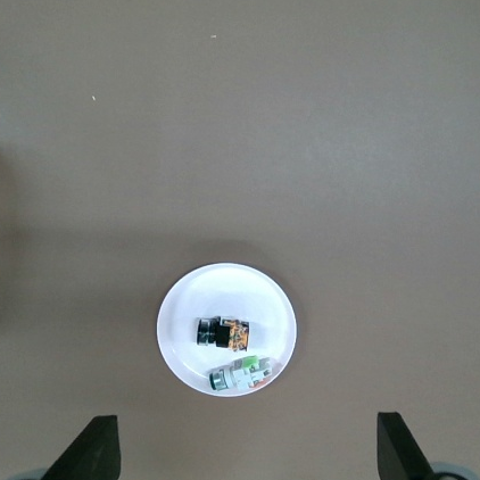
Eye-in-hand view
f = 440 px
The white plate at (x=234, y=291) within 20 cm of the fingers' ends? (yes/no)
no
